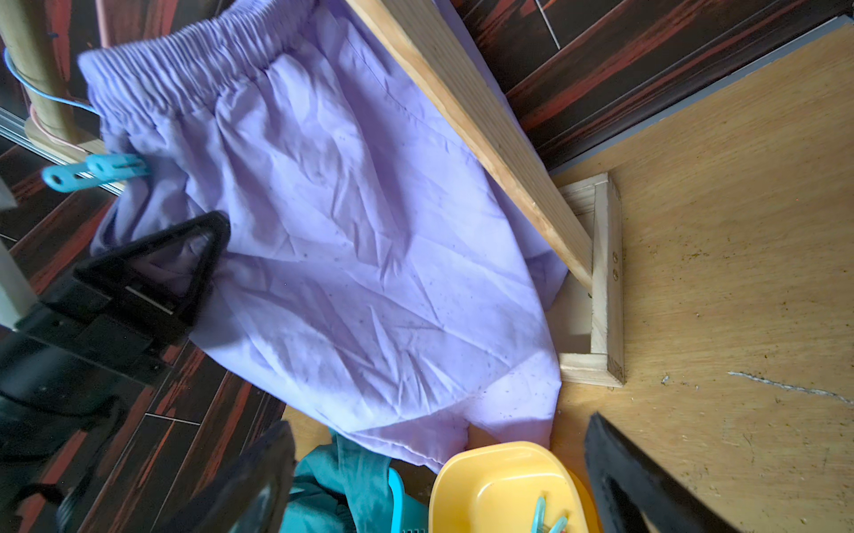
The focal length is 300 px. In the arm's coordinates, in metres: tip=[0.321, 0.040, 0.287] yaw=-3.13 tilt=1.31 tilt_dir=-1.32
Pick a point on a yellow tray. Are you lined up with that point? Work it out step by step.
Yellow tray: at (490, 483)
Where the gripper would land if lowered vertically: (656, 517)
Error right in the picture ≈ -0.152 m
Error up in the picture ≈ 0.035 m
Picture right, in the arm's axes = (cos(yaw), sin(yaw)) = (cos(-3.13), sin(-3.13)) = (-1.000, -0.012)
Picture up, in the arm's axes = (-sin(yaw), cos(yaw)) = (0.012, -1.000)
Move = error right × picture right + error up × picture up = -0.152 × (-1.000, -0.012) + 0.035 × (0.012, -1.000) = (0.152, -0.033) m
Goal = tip + move = (0.321, 0.040) + (0.152, -0.033) = (0.473, 0.007) m
Distance to move = √(0.152² + (-0.033)²) = 0.156 m
Lined up (within 0.02 m)? 0.156 ≥ 0.02, so no
